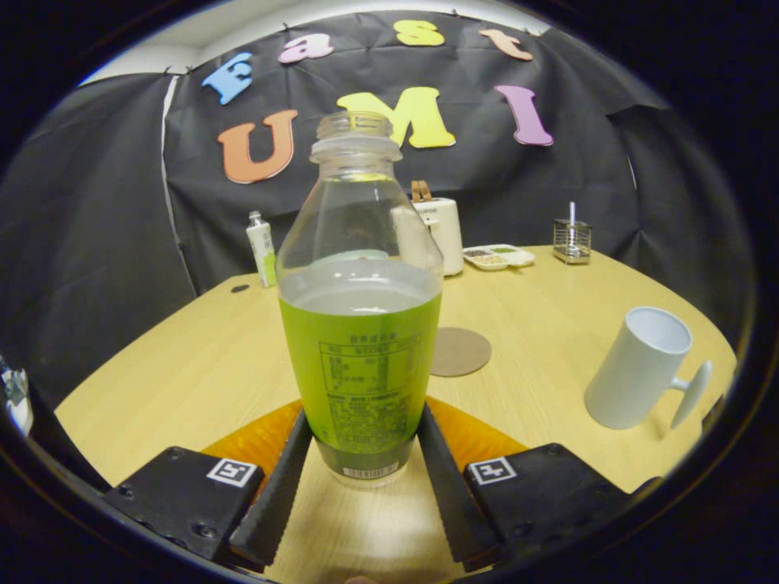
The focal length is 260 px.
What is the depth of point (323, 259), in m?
0.083
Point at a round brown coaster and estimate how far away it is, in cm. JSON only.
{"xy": [462, 345], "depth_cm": 27.9}
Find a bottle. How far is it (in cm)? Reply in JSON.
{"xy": [361, 258], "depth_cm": 8.2}
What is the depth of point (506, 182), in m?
0.658
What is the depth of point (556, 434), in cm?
12.7
